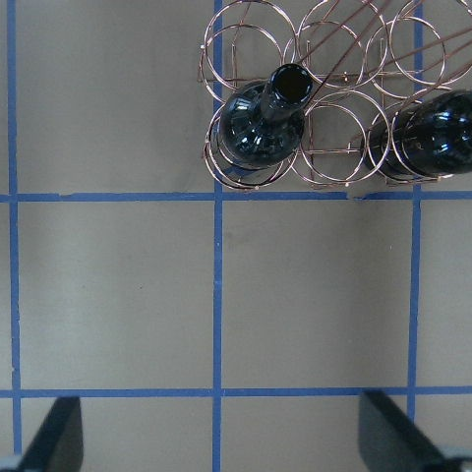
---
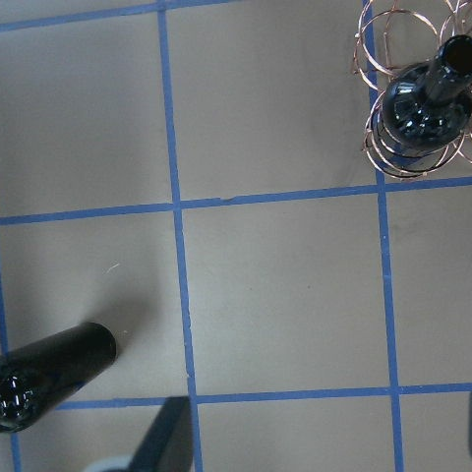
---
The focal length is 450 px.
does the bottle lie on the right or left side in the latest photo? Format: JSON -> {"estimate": "left"}
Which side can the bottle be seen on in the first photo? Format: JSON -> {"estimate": "right"}
